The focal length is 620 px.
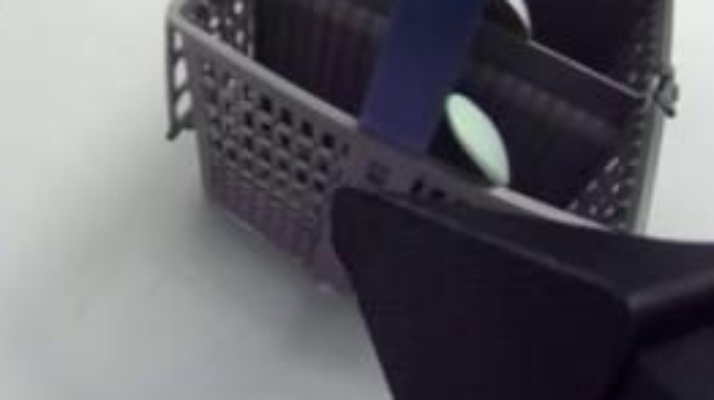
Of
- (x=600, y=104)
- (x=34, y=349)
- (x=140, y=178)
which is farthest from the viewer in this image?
(x=140, y=178)

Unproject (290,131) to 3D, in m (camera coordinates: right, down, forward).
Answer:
(-0.020, -0.020, 0.185)

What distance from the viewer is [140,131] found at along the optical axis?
278 mm

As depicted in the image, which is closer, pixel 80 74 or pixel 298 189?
pixel 298 189

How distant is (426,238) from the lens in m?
0.087

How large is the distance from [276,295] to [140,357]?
6.1cm

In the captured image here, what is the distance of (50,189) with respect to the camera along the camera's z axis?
0.257 metres

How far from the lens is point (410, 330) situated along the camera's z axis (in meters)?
0.092

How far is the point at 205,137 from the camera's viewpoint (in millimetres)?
218

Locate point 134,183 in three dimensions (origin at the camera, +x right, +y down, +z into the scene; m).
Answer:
(-0.099, -0.006, 0.266)

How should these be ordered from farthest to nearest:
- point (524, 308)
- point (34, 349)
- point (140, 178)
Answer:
point (140, 178) → point (34, 349) → point (524, 308)

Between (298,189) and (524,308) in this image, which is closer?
(524,308)

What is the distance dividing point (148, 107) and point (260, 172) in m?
0.100

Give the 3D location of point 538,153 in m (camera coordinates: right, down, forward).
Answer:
(0.067, -0.014, 0.221)

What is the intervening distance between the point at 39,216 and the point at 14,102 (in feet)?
0.224

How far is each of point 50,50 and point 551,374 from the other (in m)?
0.305

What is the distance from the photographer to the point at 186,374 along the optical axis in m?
0.236

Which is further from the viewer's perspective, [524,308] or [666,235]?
[666,235]

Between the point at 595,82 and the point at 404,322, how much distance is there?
13.6cm

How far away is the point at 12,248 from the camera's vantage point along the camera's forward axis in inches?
9.50

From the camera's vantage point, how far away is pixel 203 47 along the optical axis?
171 mm

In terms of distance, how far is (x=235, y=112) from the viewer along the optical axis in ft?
0.629

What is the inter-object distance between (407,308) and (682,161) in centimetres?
29.0
